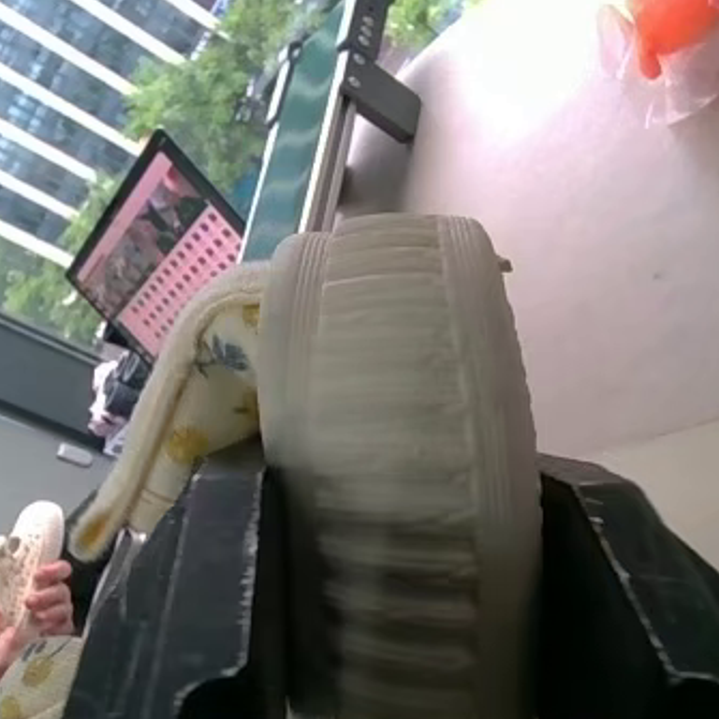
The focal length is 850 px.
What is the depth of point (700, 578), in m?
0.067
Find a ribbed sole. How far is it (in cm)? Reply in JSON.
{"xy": [400, 436], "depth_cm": 7.6}
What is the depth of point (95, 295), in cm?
107.8
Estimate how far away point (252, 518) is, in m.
0.073
